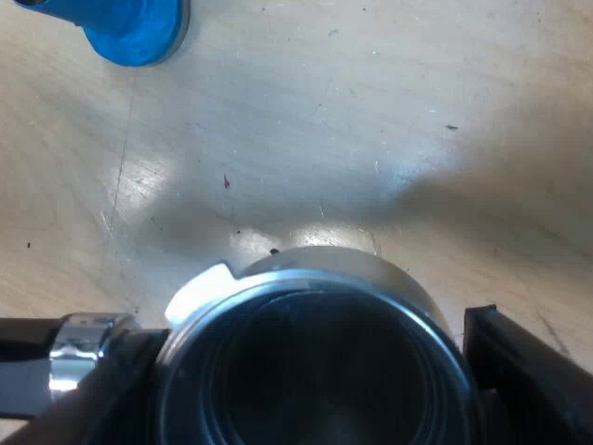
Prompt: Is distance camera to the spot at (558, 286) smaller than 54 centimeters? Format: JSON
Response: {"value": true}

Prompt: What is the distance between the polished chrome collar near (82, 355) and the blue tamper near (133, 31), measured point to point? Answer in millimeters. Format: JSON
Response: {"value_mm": 163}

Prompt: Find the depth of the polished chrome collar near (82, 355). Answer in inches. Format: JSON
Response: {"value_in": 5.1}

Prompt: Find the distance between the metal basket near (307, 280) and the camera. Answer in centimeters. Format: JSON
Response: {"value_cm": 9.7}

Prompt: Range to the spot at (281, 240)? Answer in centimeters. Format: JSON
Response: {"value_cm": 26.0}

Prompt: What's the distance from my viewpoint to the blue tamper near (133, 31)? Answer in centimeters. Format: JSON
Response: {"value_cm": 24.8}

